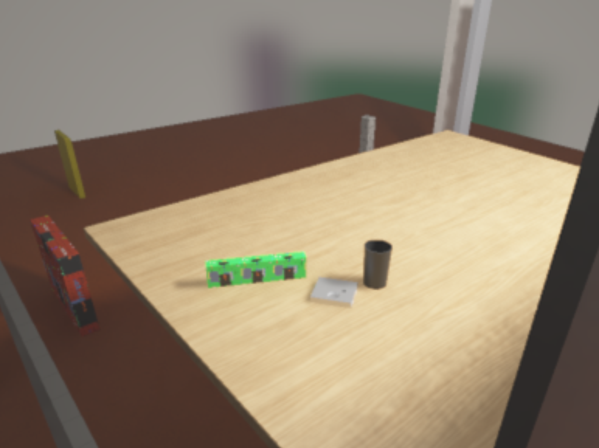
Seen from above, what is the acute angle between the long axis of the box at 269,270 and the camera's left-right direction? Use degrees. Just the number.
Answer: 10
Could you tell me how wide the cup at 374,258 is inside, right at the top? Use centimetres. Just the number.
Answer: 5
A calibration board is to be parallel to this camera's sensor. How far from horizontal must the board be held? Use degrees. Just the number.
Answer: 63
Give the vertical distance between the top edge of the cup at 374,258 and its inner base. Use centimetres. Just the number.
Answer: 9
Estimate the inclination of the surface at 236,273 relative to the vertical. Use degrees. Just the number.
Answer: 0
